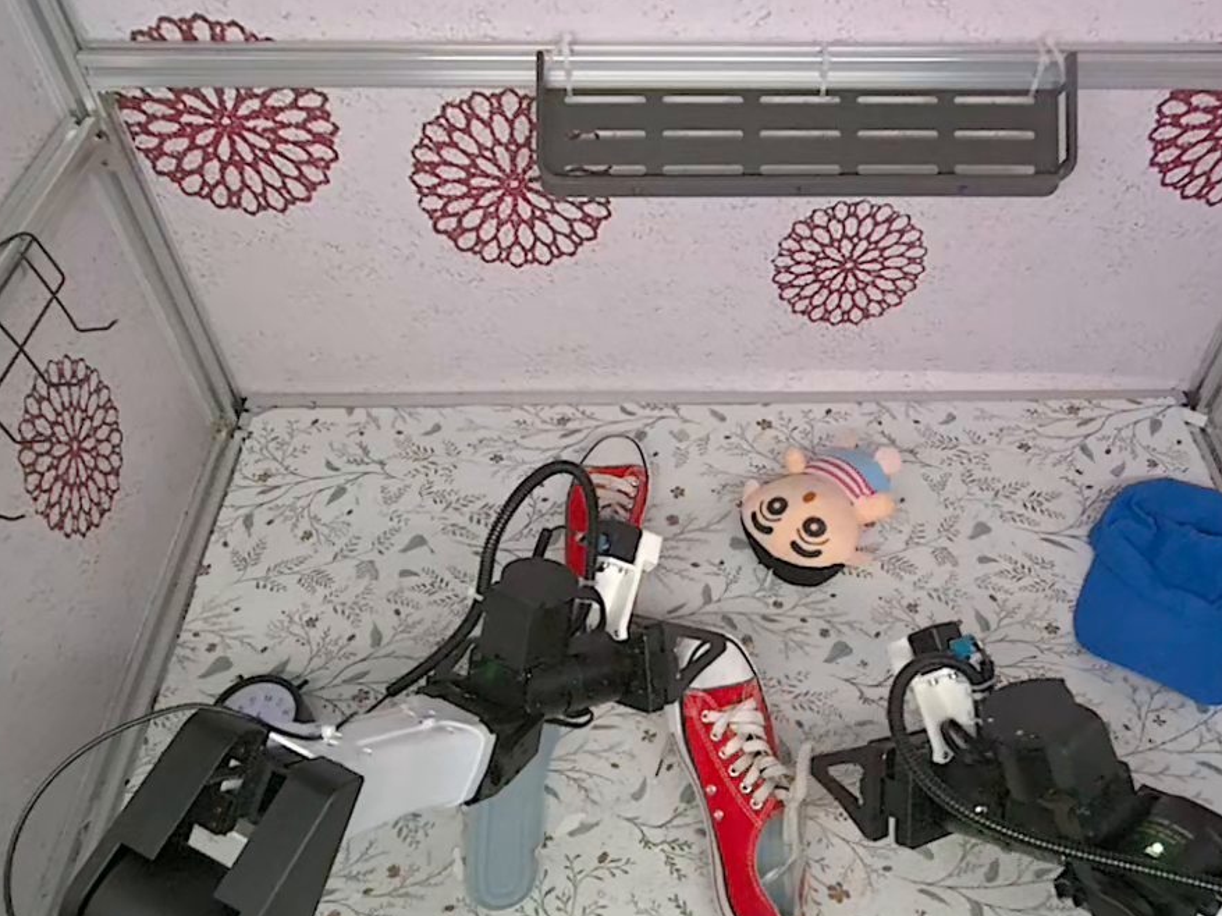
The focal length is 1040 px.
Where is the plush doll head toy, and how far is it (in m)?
(803, 524), 1.017 m
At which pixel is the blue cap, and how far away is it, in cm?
(1180, 590), 102.3 cm
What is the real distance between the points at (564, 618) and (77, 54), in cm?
68.9
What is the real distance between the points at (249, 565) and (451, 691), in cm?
47.5
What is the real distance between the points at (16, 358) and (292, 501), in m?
0.358
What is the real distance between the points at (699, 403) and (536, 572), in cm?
54.5
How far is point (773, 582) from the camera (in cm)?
105.6
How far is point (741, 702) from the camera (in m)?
0.865
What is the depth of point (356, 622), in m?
1.044
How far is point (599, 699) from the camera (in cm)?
79.6
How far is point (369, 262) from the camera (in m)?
1.129
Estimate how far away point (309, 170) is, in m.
1.044
